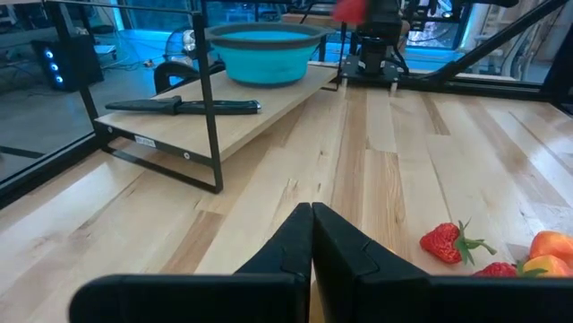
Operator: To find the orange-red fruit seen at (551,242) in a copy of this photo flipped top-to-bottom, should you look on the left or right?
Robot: right
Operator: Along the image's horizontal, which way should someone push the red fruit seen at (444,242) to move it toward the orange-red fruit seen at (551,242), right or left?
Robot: right
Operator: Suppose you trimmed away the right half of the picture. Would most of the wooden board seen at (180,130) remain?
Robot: yes
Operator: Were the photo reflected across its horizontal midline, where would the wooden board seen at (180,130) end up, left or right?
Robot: left
